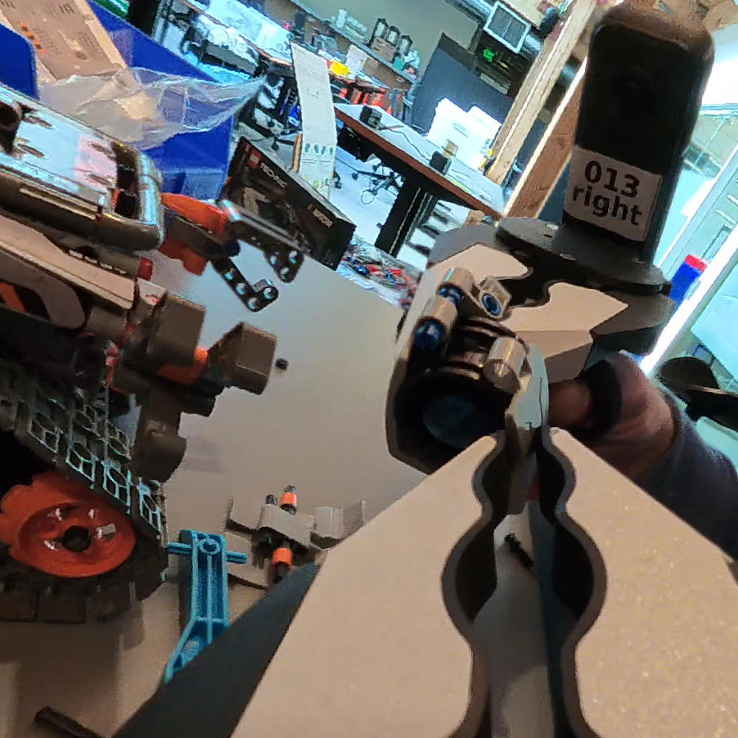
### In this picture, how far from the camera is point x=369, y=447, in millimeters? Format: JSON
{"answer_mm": 408}

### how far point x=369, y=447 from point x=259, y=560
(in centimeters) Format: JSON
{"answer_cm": 14.2}

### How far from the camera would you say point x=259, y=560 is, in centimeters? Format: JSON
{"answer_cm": 27.6}

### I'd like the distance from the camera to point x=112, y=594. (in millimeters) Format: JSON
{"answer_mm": 229}

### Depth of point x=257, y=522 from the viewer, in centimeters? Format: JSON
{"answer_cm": 29.4}

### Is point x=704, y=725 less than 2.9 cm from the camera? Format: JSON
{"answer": false}

